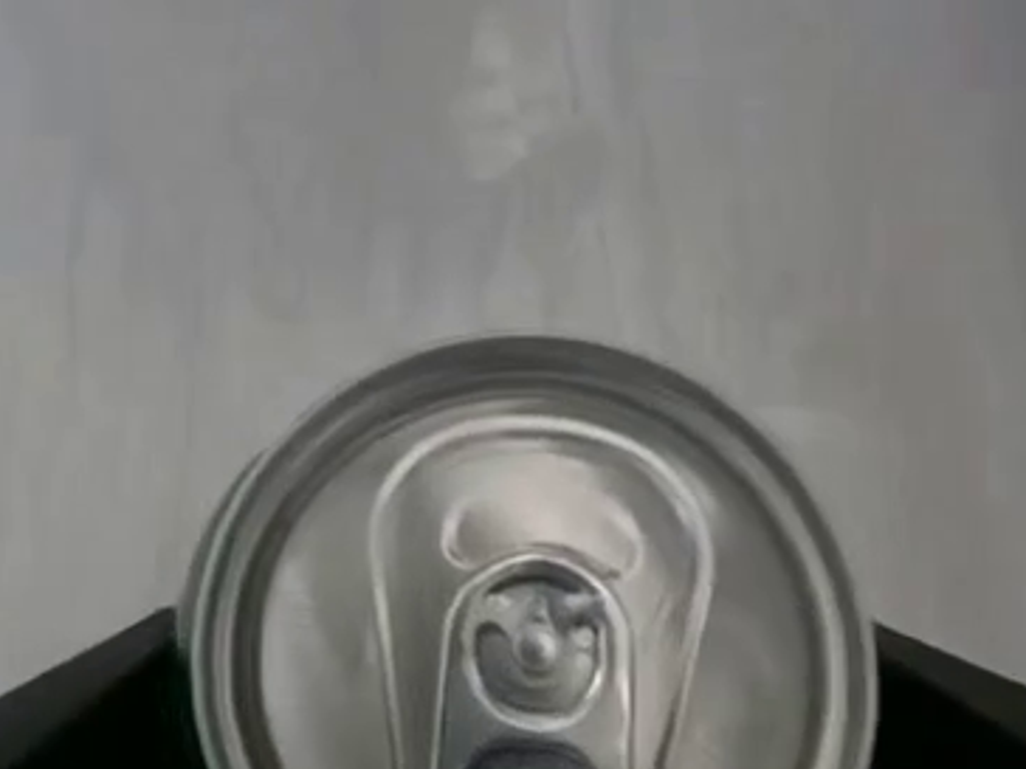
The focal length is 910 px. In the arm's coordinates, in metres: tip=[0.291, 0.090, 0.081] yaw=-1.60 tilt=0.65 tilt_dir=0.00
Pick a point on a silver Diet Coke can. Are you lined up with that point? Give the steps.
Silver Diet Coke can: at (528, 632)
Spot straight below the gripper: (502, 659)
Gap right in the image ≈ 0.001 m
Gap up in the image ≈ 0.000 m
Image right, in the arm's axes = (cos(yaw), sin(yaw)) = (cos(-1.60), sin(-1.60)) = (-0.029, -1.000)
Image up, in the arm's axes = (-sin(yaw), cos(yaw)) = (1.000, -0.029)
Move = gap right × image right + gap up × image up = 0.001 × (-0.029, -1.000) + 0.000 × (1.000, -0.029) = (0.000, -0.001) m
Goal = tip + move = (0.291, 0.090) + (0.000, -0.001) = (0.291, 0.089) m
Length of the move = √(0.000² + (-0.001)²) = 0.001 m
Lined up (within 0.02 m)? 0.001 < 0.02, so yes
